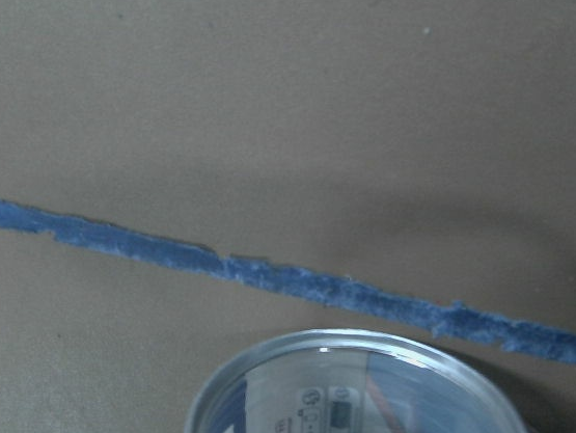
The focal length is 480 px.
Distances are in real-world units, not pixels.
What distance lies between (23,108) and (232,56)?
0.219ft

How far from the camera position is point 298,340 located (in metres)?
0.14

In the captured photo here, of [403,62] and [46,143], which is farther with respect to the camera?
[46,143]

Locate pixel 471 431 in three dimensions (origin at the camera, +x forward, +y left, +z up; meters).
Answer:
(0.130, -0.051, -0.059)

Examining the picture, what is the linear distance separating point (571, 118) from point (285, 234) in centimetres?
7.8

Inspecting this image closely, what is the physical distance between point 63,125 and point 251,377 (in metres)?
0.09

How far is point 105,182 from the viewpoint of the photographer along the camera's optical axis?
14.6 centimetres

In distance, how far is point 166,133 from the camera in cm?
13.8

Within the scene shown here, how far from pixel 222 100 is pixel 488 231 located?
0.259 feet

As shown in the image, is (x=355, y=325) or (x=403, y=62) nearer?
(x=403, y=62)

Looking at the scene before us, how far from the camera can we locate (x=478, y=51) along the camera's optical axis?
115 millimetres

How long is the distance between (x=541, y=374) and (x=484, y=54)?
0.290 feet

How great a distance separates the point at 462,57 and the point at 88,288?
0.425 ft

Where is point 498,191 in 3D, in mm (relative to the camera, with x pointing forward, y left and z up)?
(123, -54, 6)

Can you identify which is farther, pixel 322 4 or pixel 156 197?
pixel 156 197

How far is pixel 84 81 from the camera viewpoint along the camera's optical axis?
0.14m

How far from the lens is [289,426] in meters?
0.14

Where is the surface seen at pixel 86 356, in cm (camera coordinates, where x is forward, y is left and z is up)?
(16.5, 6.9, -4.8)

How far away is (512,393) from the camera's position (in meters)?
0.14

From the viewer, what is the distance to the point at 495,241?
126mm

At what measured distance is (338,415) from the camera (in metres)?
0.14
